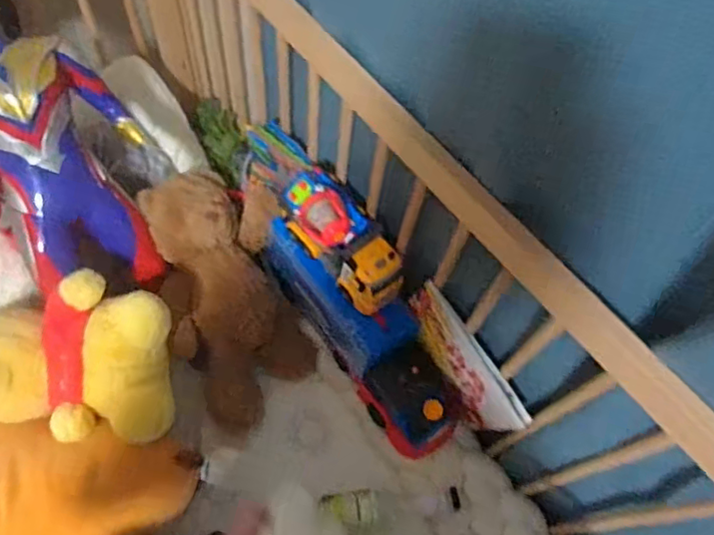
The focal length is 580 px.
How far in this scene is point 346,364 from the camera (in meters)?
0.91

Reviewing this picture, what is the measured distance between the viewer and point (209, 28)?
985 millimetres

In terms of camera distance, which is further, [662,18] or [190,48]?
[190,48]

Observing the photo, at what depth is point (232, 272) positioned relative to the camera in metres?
0.88

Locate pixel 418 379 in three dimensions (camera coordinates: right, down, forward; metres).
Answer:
(0.088, 0.161, 0.842)

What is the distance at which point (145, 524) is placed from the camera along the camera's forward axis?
2.373ft

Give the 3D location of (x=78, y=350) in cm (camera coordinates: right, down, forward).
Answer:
(-35.6, 10.7, 73.4)

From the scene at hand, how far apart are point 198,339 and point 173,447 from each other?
0.18 metres

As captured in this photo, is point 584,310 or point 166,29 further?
point 166,29

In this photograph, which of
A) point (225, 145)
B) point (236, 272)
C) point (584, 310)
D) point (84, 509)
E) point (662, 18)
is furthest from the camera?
point (225, 145)

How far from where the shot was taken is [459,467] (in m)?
0.88

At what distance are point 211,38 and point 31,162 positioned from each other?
401 millimetres

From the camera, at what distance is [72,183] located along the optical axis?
77.3 centimetres

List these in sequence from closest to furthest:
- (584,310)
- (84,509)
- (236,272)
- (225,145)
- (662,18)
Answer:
1. (662,18)
2. (584,310)
3. (84,509)
4. (236,272)
5. (225,145)

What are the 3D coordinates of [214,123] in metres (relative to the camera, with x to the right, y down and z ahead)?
(-0.264, -0.266, 1.069)

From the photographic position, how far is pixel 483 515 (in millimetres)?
849

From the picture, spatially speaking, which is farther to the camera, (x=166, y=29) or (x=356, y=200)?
(x=166, y=29)

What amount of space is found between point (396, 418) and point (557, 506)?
25.4cm

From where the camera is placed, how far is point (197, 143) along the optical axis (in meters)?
1.02

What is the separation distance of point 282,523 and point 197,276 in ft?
1.44

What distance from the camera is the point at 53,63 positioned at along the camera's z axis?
0.74 meters

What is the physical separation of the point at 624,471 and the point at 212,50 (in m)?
0.90

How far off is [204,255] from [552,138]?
508 mm
